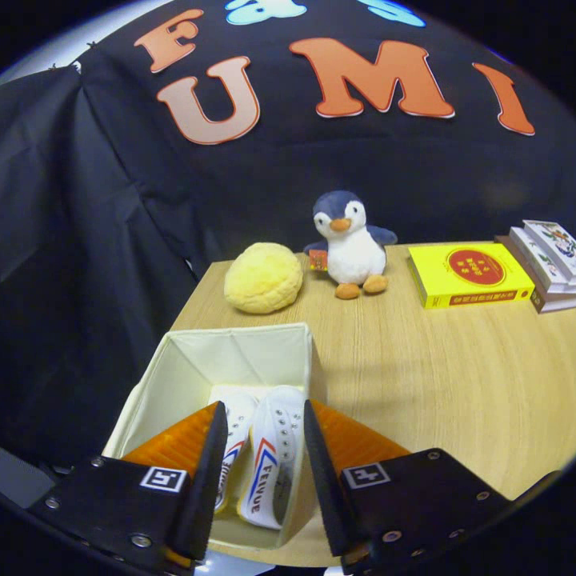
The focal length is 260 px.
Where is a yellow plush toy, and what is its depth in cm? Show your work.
Location: (266, 273)
Opposite edges: (225, 278), (302, 278)
Size in the image = 302 - 225 = 77 px
Real size ≈ 15.5 cm
Depth = focal length × real size / size in the image = 260 × 15.5 / 77 = 52.3 cm
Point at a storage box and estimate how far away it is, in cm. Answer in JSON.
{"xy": [255, 358], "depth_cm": 33.2}
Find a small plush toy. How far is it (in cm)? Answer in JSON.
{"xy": [354, 241], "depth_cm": 47.0}
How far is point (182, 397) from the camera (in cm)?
33.7
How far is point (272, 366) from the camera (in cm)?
34.0
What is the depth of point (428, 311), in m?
0.42
